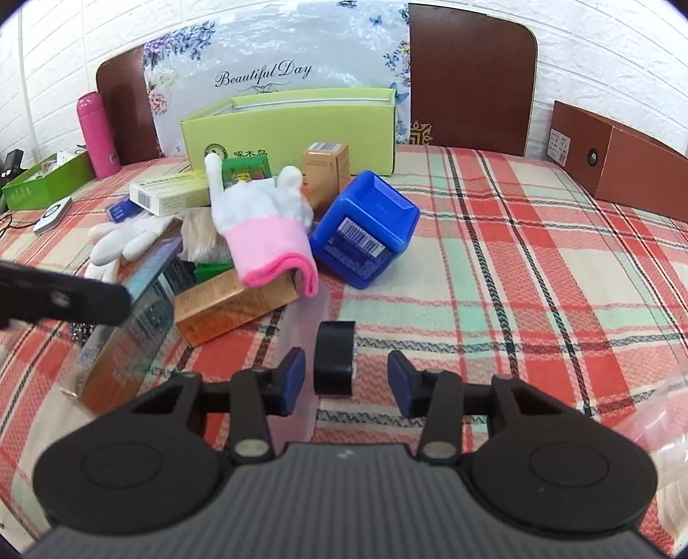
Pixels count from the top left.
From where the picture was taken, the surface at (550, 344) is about 18 cm away.
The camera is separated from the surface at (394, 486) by 5 cm.
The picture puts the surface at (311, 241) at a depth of 22 cm.
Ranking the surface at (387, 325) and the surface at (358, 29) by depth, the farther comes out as the surface at (358, 29).
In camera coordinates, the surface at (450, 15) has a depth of 34 cm.
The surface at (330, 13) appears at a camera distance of 36 cm.
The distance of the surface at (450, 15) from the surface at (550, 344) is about 47 cm.
